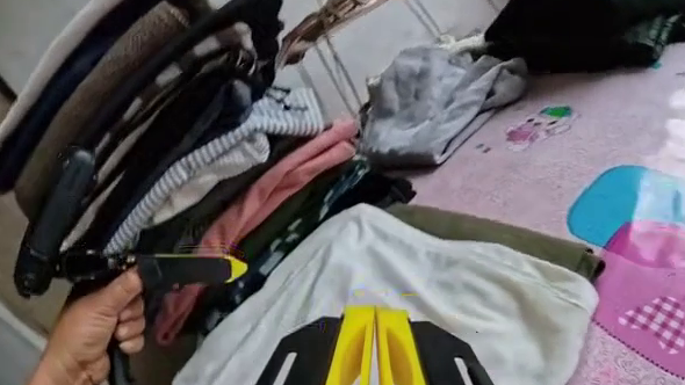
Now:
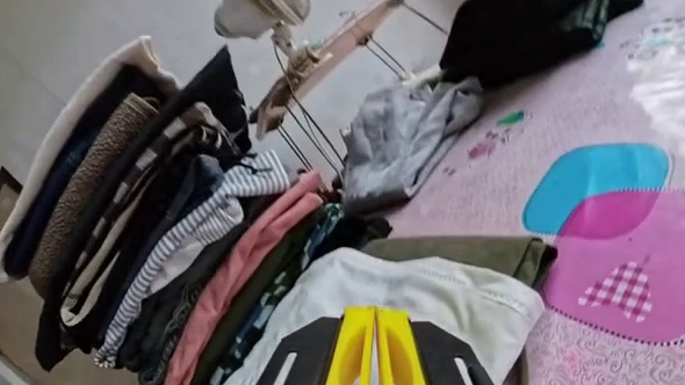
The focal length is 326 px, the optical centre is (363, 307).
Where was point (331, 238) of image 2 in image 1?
[354, 192]
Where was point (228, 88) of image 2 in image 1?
[272, 14]
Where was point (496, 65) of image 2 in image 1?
[546, 53]
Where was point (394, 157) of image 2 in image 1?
[422, 118]
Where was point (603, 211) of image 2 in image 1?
[648, 239]
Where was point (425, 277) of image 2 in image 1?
[485, 264]
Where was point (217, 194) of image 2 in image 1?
[245, 126]
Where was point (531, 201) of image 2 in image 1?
[576, 205]
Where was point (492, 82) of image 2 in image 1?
[538, 68]
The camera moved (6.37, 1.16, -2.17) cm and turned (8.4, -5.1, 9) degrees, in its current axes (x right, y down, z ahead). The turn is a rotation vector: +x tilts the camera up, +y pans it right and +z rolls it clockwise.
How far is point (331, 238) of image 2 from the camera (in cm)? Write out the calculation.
Same point in image 1: (354, 192)
Lens distortion: small
Corrected for the turn = (354, 192) rotated by (-8.4, 5.1, -9) degrees = (369, 244)
Shift in x = 369 - 331 = 38 px
Pixels from centre = 369 - 363 = 6 px
Depth = (focal length · move right - pixels from centre · move ahead) / shift = (326 · 6.37 - 6 · (-2.17)) / 38 = (2076.62 - (-13.02)) / 38 = 2089.64 / 38 = 55.0 cm
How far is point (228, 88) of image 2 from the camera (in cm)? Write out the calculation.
Same point in image 1: (272, 14)
Lens distortion: too large to triangulate
Depth ≈ 44.4 cm
